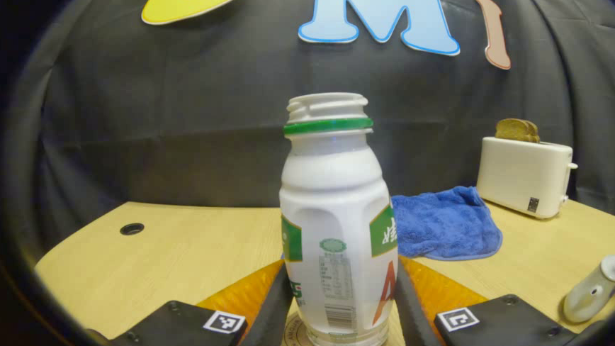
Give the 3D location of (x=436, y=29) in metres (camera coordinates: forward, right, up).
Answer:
(0.370, 0.294, 0.390)

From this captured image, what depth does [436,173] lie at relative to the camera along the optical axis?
0.458m

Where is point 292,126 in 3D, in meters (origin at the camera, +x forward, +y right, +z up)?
(0.088, -0.006, 0.021)

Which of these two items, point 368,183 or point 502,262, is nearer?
point 368,183

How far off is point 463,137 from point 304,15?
0.486 m

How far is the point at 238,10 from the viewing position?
0.369 m

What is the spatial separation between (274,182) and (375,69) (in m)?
0.334

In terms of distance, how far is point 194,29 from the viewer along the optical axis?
14.76 inches

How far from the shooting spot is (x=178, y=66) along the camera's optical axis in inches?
15.49

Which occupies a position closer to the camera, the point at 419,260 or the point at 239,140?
the point at 419,260

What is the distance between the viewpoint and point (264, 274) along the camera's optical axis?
11.8 cm

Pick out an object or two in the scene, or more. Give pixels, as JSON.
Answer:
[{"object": "water bottle", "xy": [336, 237]}]

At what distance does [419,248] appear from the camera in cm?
25.8

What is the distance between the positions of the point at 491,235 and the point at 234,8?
715 mm

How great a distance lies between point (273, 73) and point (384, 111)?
0.783ft

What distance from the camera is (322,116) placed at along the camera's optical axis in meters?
0.085

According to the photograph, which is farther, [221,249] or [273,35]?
[273,35]

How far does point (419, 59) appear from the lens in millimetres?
393
